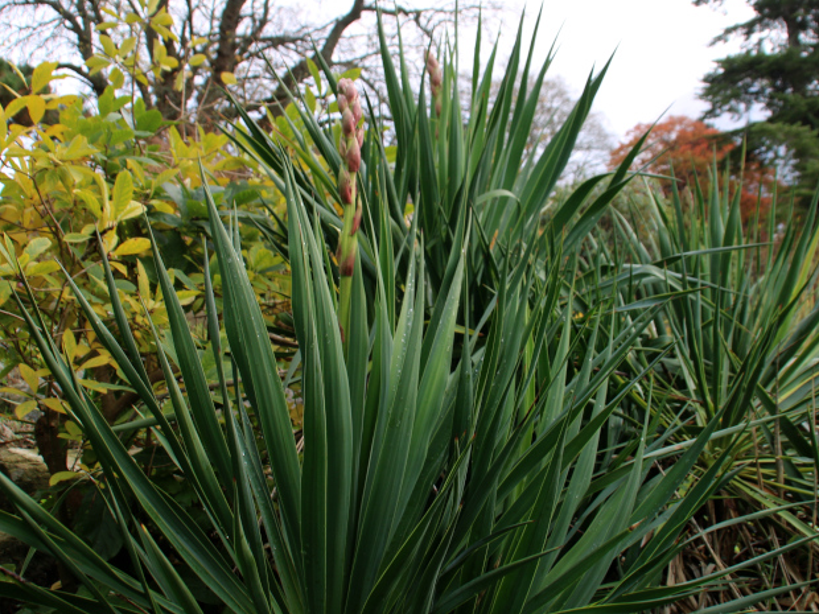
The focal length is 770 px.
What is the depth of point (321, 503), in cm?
109.9
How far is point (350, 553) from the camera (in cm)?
116.9
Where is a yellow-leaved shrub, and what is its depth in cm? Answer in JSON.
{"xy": [71, 229], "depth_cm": 179.9}
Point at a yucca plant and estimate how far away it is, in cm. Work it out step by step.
Position in the image: (433, 163)
Edge pixels: (231, 135), (628, 170)
Size in pixels = √((628 − 231)² + (170 − 135)²) = 399 px
Physical size ≈ 98.5 cm
Distance = focal length × physical size ÷ size in pixels = 770 × 98.5 ÷ 399 = 190.1 cm
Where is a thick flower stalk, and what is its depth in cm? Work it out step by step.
Position in the image: (349, 173)
Edge pixels: (346, 300), (352, 81)
Size in pixels = √((352 − 346)² + (300 − 81)²) = 219 px
Physical size ≈ 36.0 cm
Distance = focal length × physical size ÷ size in pixels = 770 × 36.0 ÷ 219 = 126.6 cm
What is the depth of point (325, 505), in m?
1.105
